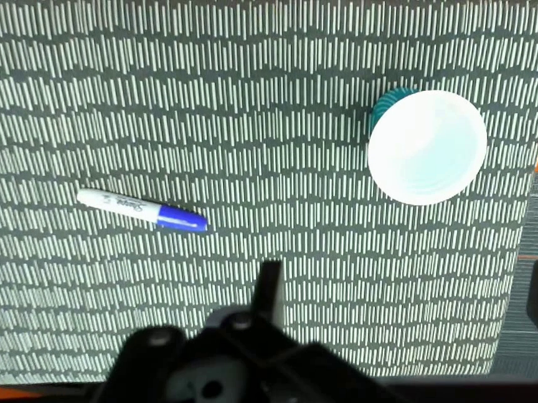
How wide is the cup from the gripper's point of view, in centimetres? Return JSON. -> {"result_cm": 10.1}
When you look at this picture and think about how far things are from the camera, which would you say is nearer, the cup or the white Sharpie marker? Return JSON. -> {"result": "cup"}
